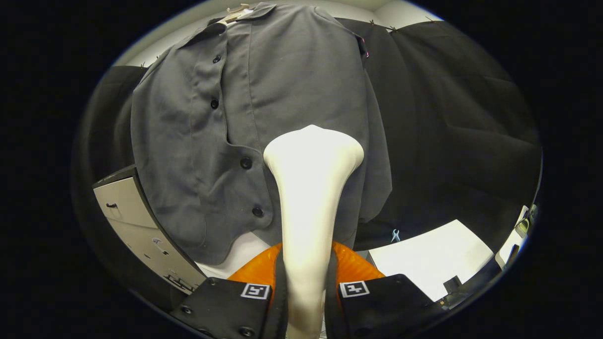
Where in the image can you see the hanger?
[235, 13]

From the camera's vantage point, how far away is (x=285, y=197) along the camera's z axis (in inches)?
4.98

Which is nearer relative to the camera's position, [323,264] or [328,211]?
[323,264]

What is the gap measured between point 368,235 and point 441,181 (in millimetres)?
757

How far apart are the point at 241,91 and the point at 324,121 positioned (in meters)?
0.124

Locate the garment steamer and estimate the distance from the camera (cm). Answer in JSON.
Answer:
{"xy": [309, 199], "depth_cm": 11.8}

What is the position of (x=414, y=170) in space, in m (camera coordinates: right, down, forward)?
(0.714, 0.002, 0.857)

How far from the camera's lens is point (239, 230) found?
21.7cm

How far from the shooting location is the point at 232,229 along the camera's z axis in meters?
0.217

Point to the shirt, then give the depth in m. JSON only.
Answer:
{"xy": [282, 101], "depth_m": 0.195}

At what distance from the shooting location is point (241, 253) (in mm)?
225

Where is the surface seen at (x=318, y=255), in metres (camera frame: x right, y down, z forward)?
(0.012, 0.068, 0.097)

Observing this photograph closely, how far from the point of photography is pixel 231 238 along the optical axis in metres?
0.219

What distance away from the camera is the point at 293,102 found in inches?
7.63

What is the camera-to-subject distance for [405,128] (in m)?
0.810

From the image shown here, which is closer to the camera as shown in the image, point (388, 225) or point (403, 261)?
point (403, 261)

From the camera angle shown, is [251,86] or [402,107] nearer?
[251,86]

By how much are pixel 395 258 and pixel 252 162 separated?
0.594 m

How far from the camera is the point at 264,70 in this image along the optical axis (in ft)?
0.613

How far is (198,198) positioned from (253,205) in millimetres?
94
